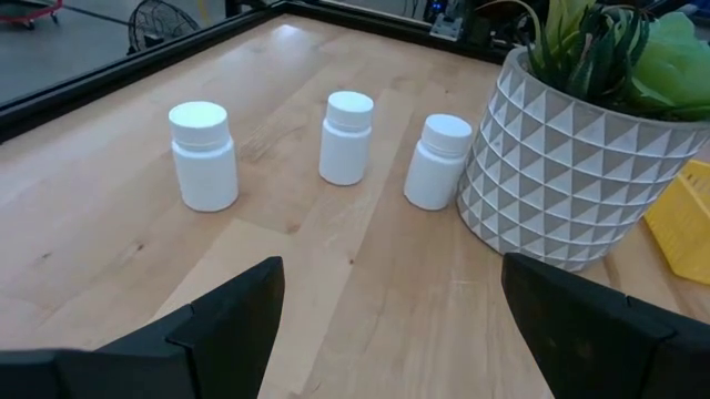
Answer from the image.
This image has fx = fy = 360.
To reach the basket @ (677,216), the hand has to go right.
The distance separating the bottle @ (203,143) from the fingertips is 17.1 cm.
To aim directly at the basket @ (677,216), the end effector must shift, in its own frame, down.
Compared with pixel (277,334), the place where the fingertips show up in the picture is higher.
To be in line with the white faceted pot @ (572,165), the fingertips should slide 11.7 cm right.
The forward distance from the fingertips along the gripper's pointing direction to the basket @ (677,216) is 17.7 cm.
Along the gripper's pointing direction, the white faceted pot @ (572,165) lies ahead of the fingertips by 11.1 cm.
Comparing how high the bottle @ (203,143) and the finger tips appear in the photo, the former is higher.
